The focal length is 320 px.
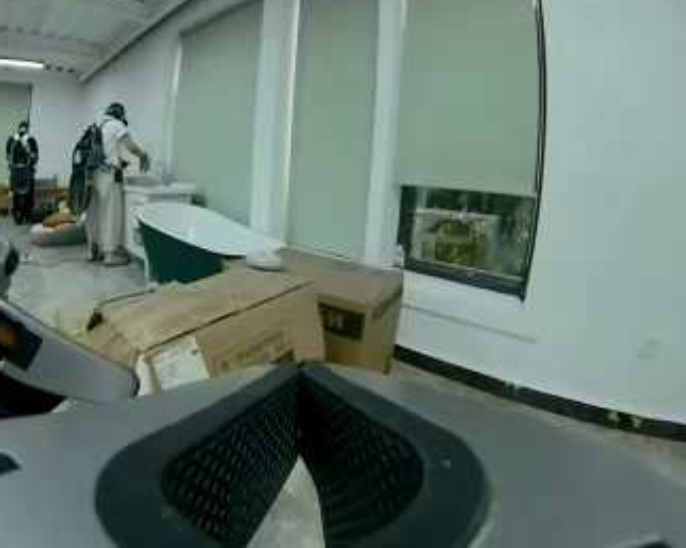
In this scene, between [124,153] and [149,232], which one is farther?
[124,153]

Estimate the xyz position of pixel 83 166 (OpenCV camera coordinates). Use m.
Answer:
(-2.244, -0.852, 2.135)

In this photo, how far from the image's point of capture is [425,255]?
1.868m

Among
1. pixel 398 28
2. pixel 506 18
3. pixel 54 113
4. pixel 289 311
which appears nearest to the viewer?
pixel 289 311

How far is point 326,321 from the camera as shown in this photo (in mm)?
1214

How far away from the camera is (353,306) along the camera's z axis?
1.170 meters

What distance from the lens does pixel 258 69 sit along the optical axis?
2.070 m

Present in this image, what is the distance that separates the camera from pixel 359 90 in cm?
169.3

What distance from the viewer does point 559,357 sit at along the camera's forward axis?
1.377 metres

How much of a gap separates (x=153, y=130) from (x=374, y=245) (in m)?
2.830

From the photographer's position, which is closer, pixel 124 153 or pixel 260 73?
pixel 260 73

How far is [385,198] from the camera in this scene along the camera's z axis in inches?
66.83

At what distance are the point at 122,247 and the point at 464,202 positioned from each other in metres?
2.970

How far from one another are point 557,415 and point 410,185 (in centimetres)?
138.9

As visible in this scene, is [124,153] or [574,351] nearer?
[574,351]

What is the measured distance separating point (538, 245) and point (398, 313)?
2.318ft

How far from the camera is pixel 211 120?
2.453 meters

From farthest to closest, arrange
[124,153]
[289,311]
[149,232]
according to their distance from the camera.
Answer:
[124,153], [149,232], [289,311]

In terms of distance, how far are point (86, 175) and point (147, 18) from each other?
190.4 centimetres

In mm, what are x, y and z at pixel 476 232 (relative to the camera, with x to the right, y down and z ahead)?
(723, -205, 1687)

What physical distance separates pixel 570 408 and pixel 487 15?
1927mm

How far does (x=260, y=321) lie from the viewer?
0.762 meters

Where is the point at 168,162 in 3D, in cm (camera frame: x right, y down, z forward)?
(-181.6, -112.3, 289.2)
